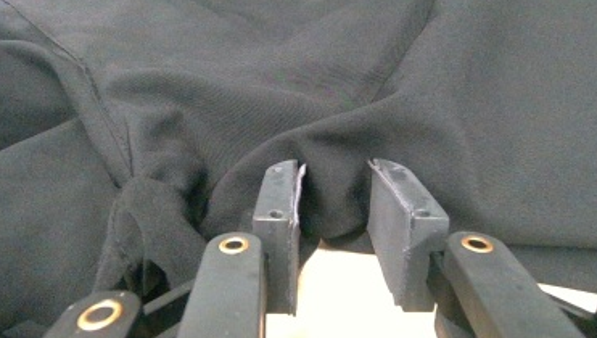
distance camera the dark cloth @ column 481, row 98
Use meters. 0.125 m from the camera.
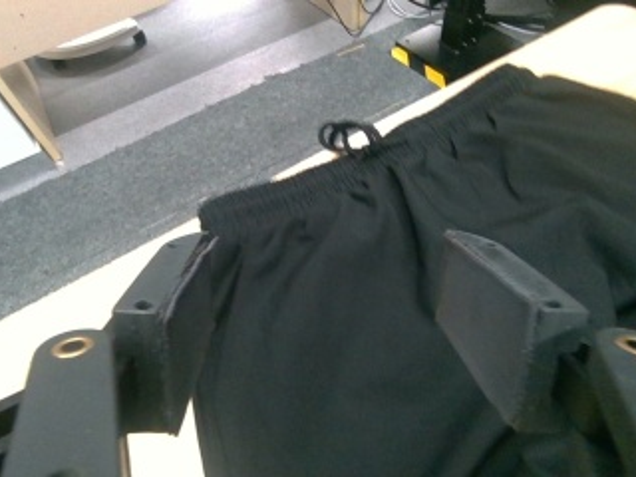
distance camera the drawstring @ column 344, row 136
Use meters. 0.392 m from the camera.
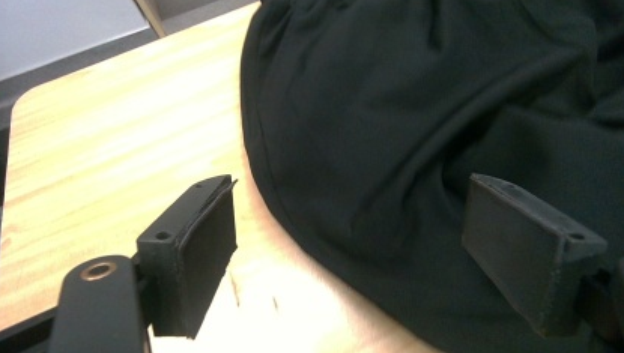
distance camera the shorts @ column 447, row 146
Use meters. 0.214 m from the camera.
